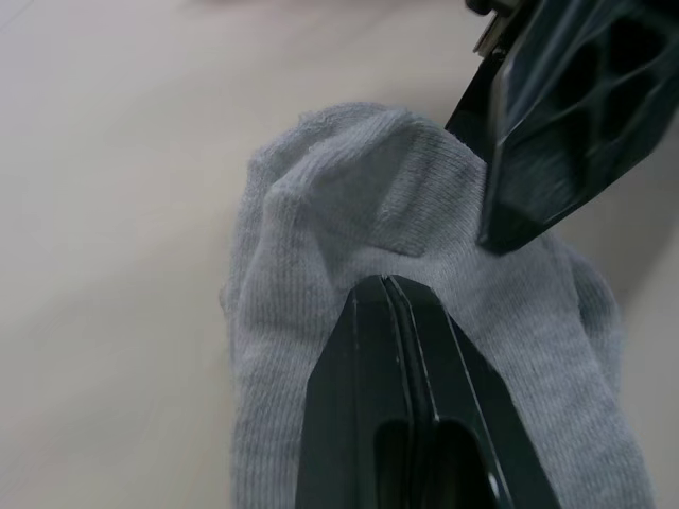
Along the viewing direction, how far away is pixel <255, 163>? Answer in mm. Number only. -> 102
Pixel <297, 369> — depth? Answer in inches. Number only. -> 3.1
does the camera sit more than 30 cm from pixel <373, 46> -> Nope.
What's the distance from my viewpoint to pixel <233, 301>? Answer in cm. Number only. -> 9.4
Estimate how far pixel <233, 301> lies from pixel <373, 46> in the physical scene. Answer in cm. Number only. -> 15.1
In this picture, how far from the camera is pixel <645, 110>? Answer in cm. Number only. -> 6.9
